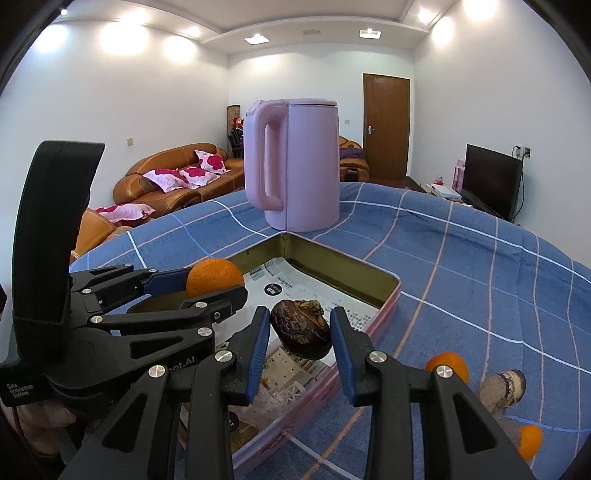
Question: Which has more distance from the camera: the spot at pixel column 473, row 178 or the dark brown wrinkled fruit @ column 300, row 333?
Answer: spot at pixel column 473, row 178

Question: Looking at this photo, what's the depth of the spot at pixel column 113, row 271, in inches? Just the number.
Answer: 5.2

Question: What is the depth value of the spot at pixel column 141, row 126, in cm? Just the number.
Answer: 196.7

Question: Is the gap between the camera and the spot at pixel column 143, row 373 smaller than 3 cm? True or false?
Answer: false

